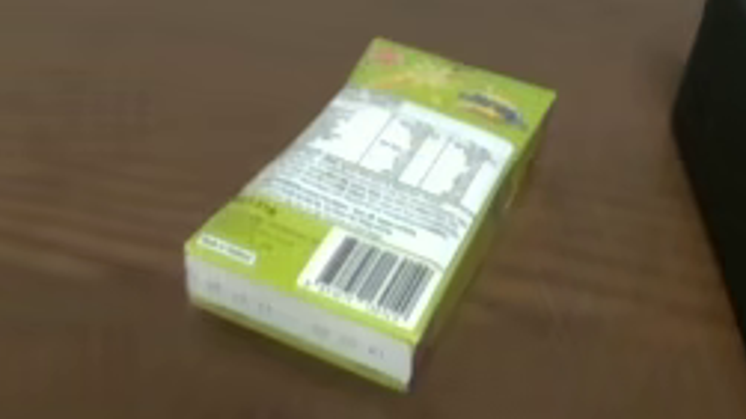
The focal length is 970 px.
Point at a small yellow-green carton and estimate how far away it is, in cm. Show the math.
Position in the image: (334, 257)
Edge pixels: (285, 150), (479, 254)
Span in the image = sqrt((479 - 285)**2 + (254 - 150)**2) = 220 px
Real span ~ 7.3 cm
Depth = focal length * real span / span in the image = 970 * 7.3 / 220 = 32.2 cm
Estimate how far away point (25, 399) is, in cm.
28.3
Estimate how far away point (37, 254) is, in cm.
33.1
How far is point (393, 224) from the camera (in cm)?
30.5
